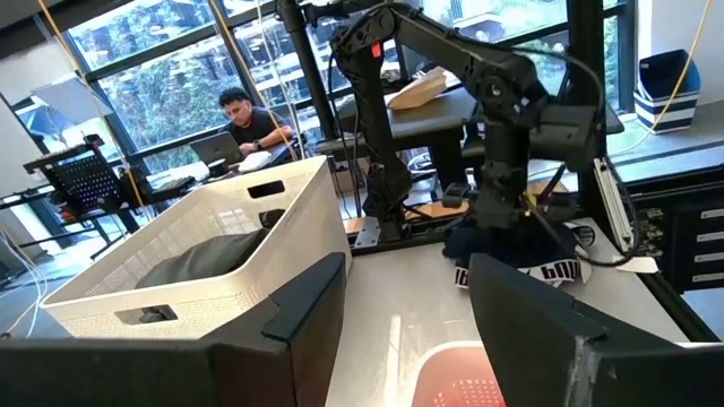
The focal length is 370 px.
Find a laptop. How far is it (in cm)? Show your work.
Pixel: (217, 147)
Endpoints: (200, 157), (238, 144)
Size in pixels = √((238 - 200)² + (157 - 144)²) = 40 px
True size ≈ 26.6 cm
Depth = focal length × true size / size in pixels = 370 × 26.6 / 40 = 246.1 cm
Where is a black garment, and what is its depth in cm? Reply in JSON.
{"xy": [263, 126], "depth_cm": 253.1}
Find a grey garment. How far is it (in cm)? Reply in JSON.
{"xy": [217, 256], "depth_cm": 43.8}
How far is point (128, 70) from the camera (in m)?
3.42
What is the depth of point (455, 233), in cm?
64.3
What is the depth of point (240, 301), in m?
0.39
